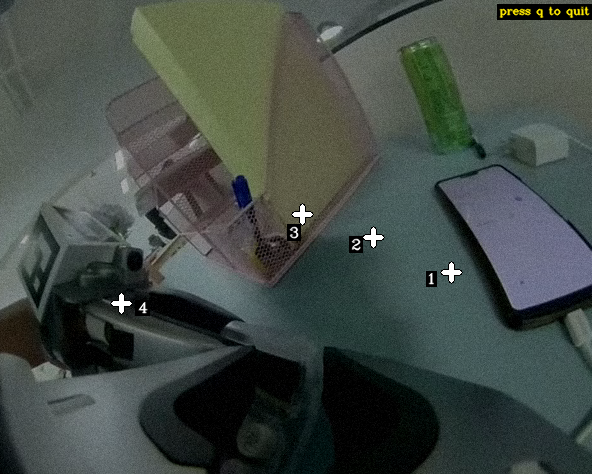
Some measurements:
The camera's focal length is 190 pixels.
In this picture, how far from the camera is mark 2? 7.0 in
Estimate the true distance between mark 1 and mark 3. 6.6 in
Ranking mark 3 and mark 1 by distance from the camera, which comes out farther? Mark 3
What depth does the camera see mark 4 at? 3.8 in
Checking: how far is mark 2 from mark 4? 8.4 in
